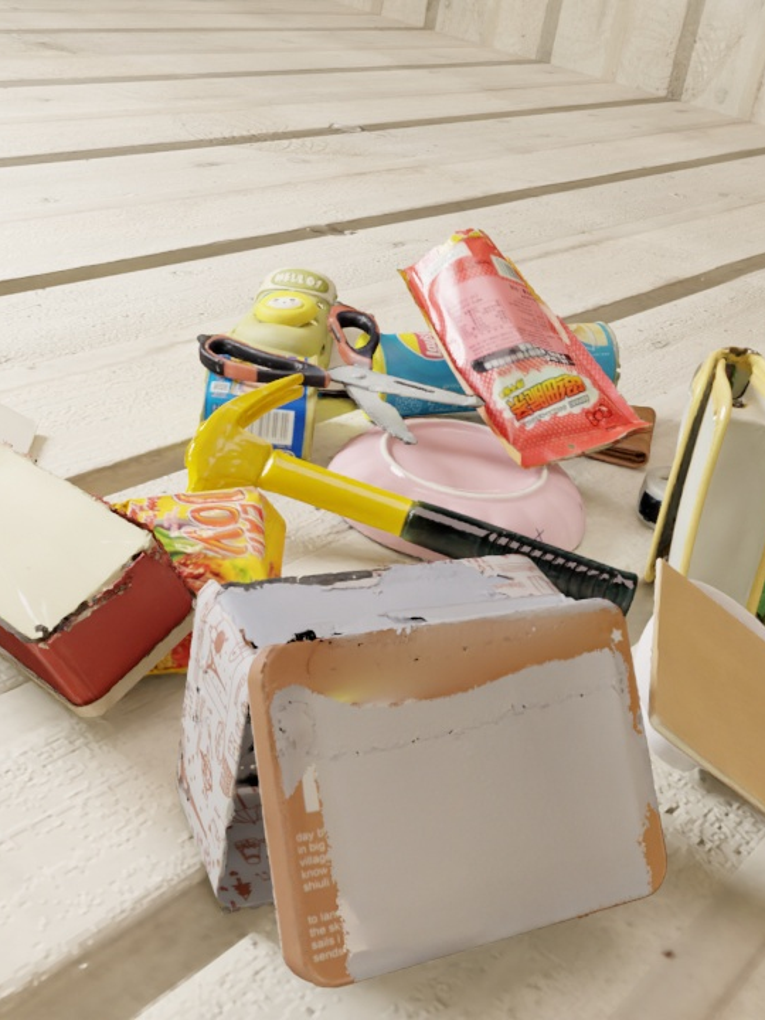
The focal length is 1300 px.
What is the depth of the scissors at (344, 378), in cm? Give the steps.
Edge pixels: (199, 337), (480, 404)
Real span parallel to the image plane ≈ 20.9 cm
Span in pixels = √((480 - 199)² + (404 - 337)²) = 289 px
Depth = focal length · real span / span in pixels = 1300 · 20.9 / 289 = 94.0 cm
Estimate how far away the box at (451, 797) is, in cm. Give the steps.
Edge pixels: (179, 769), (652, 769)
Real span parallel to the image plane ≈ 20.3 cm
Span in pixels = 652 - 179 = 473 px
Depth = focal length · real span / span in pixels = 1300 · 20.3 / 473 = 55.8 cm
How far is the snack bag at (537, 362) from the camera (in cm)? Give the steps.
Edge pixels: (435, 247), (587, 453)
Real span parallel to the image plane ≈ 19.4 cm
Span in pixels = √((587 - 435)² + (453 - 247)²) = 256 px
Depth = focal length · real span / span in pixels = 1300 · 19.4 / 256 = 98.5 cm
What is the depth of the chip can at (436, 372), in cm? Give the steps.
Edge pixels: (372, 369), (620, 357)
Real span parallel to the image plane ≈ 20.3 cm
Span in pixels = √((620 - 372)² + (369 - 357)²) = 248 px
Depth = focal length · real span / span in pixels = 1300 · 20.3 / 248 = 106.4 cm
